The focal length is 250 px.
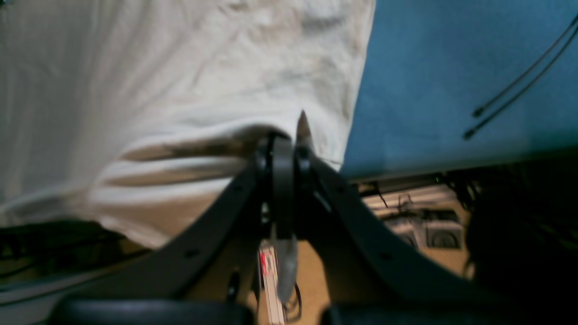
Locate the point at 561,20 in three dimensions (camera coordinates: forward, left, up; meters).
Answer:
(0.168, -0.190, 0.099)

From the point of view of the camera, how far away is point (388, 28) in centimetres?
20.2

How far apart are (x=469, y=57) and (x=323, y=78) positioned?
110 millimetres

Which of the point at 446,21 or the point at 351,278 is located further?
the point at 446,21

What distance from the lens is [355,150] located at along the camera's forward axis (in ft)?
0.662

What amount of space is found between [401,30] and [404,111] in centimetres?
6.7

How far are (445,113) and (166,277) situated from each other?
8.10 inches

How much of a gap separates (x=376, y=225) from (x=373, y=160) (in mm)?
140

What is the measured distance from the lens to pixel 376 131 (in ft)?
0.652

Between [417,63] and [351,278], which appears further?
[417,63]

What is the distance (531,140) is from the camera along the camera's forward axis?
0.555 ft

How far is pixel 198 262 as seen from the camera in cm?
5.4

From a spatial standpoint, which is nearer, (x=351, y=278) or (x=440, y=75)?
(x=351, y=278)

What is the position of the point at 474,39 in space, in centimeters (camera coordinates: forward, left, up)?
(18.3, -13.8, 9.2)

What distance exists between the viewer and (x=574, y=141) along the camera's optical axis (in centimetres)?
16.2

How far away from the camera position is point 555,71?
0.550 ft

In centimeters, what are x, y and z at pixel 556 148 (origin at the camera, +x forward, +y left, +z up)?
(16.5, -18.2, 1.0)

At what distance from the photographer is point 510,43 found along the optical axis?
0.579 ft

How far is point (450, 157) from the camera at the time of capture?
7.21 inches

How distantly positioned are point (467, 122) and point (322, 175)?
0.506ft

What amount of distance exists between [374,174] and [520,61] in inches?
5.08
